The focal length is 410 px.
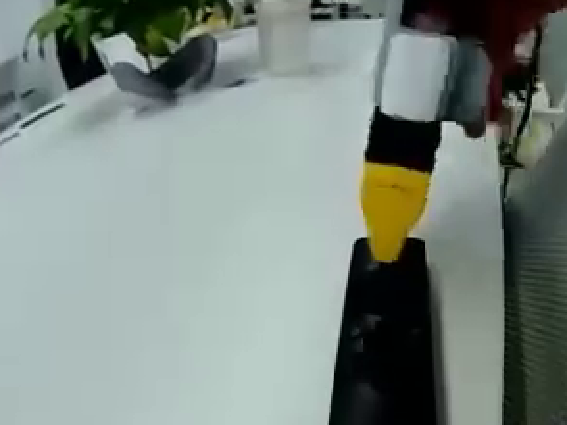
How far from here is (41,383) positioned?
0.588 ft

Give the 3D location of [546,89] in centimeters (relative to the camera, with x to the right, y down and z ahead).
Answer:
(76.1, -41.9, 101.6)

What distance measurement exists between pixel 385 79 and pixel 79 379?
0.192m

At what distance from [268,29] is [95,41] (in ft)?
1.008

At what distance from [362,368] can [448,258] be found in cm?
10.7

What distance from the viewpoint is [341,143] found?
14.10 inches

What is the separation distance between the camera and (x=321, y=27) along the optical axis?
1166 mm

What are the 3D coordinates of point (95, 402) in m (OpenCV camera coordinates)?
(-0.095, 0.082, 0.164)

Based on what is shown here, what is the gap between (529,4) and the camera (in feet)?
0.395

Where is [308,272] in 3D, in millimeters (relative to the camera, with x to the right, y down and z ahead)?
(13, 32, 216)

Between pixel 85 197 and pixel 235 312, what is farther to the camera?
pixel 85 197

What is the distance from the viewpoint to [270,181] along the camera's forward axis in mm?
313

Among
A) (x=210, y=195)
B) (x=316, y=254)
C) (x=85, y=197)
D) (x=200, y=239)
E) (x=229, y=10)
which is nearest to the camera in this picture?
(x=316, y=254)

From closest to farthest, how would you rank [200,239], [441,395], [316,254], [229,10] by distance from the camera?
[441,395] → [316,254] → [200,239] → [229,10]

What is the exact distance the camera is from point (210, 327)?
19.3 cm

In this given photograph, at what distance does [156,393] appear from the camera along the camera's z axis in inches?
6.48

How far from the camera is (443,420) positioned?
125 mm

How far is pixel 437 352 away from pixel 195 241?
167mm

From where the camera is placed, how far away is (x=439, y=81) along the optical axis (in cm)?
11.9

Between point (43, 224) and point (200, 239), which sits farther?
point (43, 224)

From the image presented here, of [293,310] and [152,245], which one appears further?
[152,245]

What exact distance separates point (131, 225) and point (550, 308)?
0.906ft

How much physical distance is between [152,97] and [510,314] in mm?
538
